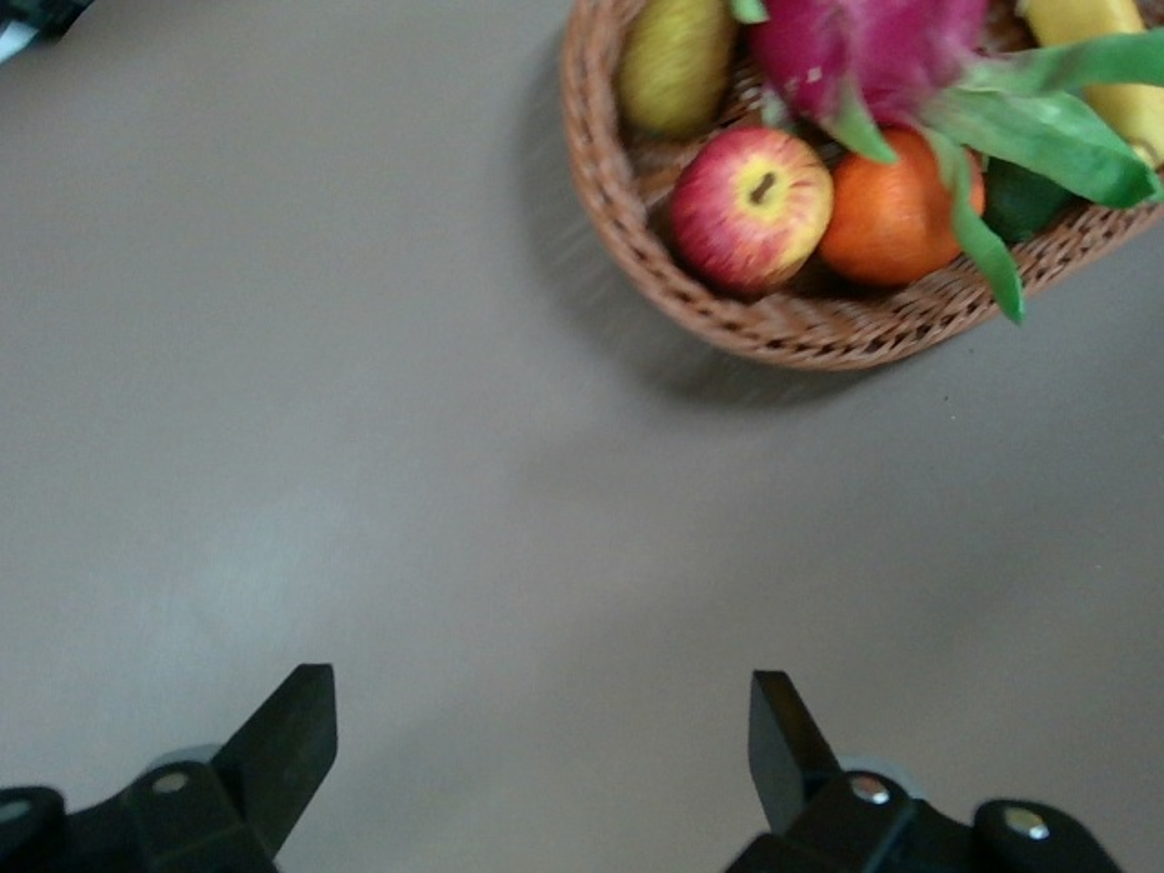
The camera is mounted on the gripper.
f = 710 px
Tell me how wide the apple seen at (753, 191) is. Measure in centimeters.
6
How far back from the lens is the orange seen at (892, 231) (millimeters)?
313
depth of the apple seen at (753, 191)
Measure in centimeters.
31
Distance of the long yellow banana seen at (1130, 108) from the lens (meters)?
0.31
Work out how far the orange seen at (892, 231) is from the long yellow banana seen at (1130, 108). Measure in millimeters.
120
